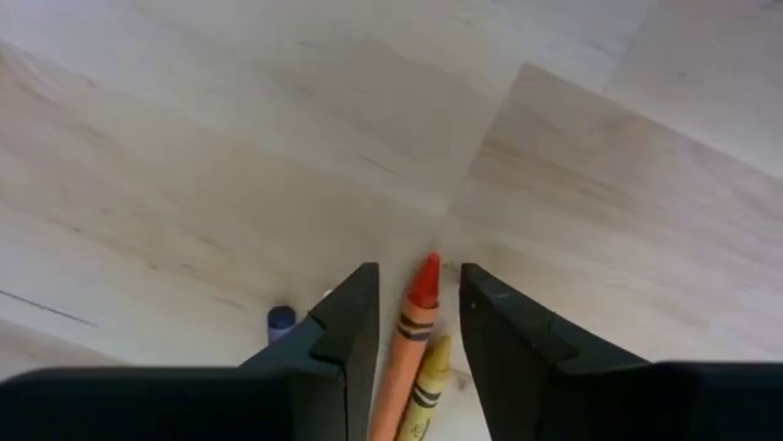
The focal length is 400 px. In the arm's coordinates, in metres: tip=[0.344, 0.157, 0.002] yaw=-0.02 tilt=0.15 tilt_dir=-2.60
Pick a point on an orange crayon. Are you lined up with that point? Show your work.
Orange crayon: pixel (416, 311)
Where the gripper would land: (427, 284)
Error right in the picture ~ -0.003 m
Error up in the picture ~ -0.008 m
Picture right, in the arm's axes = (cos(yaw), sin(yaw)) = (cos(-0.02), sin(-0.02)) = (1.000, -0.020)
Picture up, in the arm's axes = (-sin(yaw), cos(yaw)) = (0.020, 1.000)
Move = error right * picture right + error up * picture up = -0.003 * (1.000, -0.020) + (-0.008) * (0.020, 1.000) = (-0.003, -0.008) m
New position = tip + move = (0.344, 0.157) + (-0.003, -0.008) = (0.341, 0.149) m
Length of the move = sqrt((-0.003)**2 + (-0.008)**2) = 0.009 m
Lined up (within 0.02 m)? 0.009 < 0.02, so yes
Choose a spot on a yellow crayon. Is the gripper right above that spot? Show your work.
Yellow crayon: pixel (428, 373)
Where the gripper would land: (427, 284)
Error right in the picture ~ 0.003 m
Error up in the picture ~ -0.027 m
Picture right, in the arm's axes = (cos(yaw), sin(yaw)) = (cos(-0.02), sin(-0.02)) = (1.000, -0.020)
Picture up, in the arm's axes = (-sin(yaw), cos(yaw)) = (0.020, 1.000)
Move = error right * picture right + error up * picture up = 0.003 * (1.000, -0.020) + (-0.027) * (0.020, 1.000) = (0.002, -0.027) m
New position = tip + move = (0.344, 0.157) + (0.002, -0.027) = (0.346, 0.130) m
Length of the move = sqrt(0.002**2 + (-0.027)**2) = 0.027 m
Lined up (within 0.02 m)? 0.027 >= 0.02, so no
